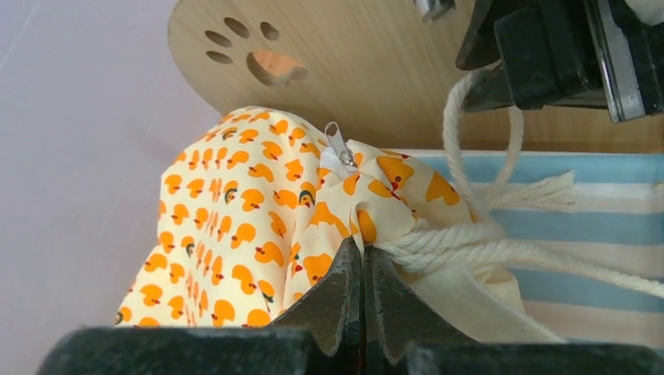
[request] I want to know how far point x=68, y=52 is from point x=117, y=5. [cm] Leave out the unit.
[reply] 7.8
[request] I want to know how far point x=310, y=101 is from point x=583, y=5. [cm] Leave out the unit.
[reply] 27.4
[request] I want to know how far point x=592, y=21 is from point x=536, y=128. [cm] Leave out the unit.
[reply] 23.6
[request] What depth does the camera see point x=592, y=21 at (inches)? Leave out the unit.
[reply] 3.6
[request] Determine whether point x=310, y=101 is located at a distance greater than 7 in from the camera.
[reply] Yes.
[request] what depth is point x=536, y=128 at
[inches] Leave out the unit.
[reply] 12.1
